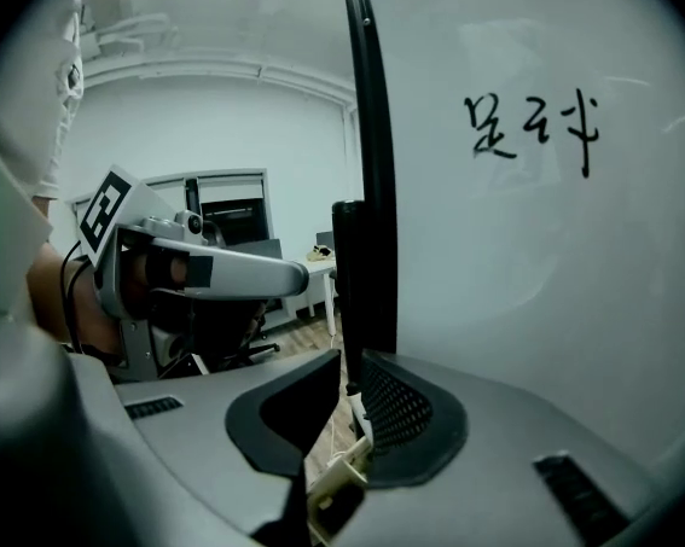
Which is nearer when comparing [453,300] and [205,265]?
[453,300]

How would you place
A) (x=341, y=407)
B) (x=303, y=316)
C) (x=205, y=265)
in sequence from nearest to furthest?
(x=205, y=265) < (x=341, y=407) < (x=303, y=316)

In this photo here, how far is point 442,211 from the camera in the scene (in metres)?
0.067

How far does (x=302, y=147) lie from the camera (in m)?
1.921

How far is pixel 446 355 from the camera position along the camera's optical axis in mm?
82

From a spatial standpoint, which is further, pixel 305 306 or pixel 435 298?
pixel 305 306

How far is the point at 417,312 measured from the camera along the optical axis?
0.090 meters

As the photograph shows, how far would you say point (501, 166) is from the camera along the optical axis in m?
0.044

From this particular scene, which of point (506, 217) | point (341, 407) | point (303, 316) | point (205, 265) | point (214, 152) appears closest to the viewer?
point (506, 217)

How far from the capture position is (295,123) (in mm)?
1779

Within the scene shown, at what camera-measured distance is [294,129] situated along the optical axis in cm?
179.9

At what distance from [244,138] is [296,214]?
41.19 inches

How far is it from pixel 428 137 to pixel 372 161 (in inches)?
1.24

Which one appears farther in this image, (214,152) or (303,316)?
(303,316)

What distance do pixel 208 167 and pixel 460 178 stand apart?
223.3cm

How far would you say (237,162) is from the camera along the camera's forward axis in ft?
5.216

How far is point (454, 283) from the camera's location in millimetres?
71

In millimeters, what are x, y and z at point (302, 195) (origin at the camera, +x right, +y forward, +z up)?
(-488, 2066, 944)

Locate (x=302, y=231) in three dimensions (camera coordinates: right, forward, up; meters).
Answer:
(-0.488, 2.160, 0.512)

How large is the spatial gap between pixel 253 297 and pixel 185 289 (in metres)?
0.042

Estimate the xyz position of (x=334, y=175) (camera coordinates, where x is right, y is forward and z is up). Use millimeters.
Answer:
(-122, 2241, 1305)

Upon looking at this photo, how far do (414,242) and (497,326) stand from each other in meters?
0.052

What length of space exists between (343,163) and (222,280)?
8.723ft
